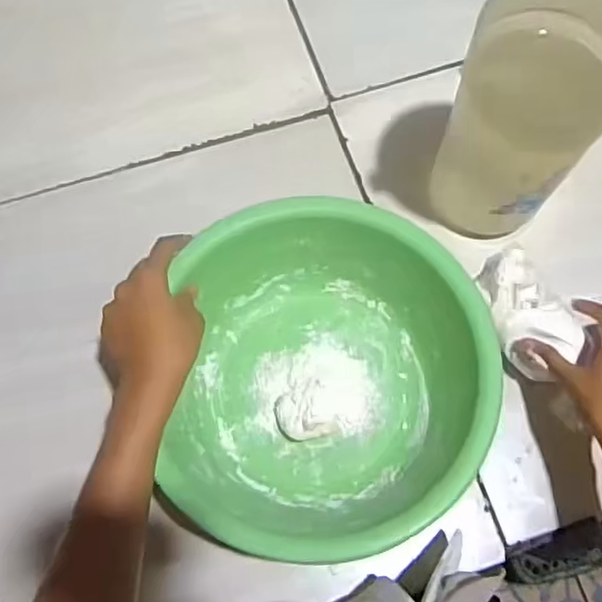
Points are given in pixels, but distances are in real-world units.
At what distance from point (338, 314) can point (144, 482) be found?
264mm

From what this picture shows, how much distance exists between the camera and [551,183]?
54.8 cm

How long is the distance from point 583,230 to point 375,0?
0.37 m

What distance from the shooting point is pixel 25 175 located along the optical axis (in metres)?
0.72

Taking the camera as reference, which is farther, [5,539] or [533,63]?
[5,539]

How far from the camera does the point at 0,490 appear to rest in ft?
1.95

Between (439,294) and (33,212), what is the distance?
43.1 cm

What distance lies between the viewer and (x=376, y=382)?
1.994ft

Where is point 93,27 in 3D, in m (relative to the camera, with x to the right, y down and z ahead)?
(-0.243, -0.319, 0.773)

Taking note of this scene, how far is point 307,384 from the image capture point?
584 millimetres

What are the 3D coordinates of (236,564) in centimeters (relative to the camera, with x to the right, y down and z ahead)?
(-6.2, 25.3, 59.9)

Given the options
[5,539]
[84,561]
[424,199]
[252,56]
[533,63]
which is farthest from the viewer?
[252,56]

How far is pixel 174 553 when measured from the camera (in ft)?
1.87

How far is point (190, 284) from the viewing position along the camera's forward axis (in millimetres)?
559

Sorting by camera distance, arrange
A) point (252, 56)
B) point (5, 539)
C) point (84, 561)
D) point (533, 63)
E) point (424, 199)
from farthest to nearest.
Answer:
point (252, 56) > point (424, 199) > point (5, 539) > point (533, 63) > point (84, 561)

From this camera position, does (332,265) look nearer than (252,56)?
Yes

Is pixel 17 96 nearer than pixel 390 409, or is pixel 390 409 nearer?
pixel 390 409

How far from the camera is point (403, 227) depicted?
1.867ft

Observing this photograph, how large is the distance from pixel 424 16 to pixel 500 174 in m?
0.31

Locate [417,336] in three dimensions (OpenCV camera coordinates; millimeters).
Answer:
(110, 34, 600)

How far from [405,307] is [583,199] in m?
0.27

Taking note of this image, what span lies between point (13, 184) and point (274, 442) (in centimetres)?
40.5

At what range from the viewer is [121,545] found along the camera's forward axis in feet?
1.43
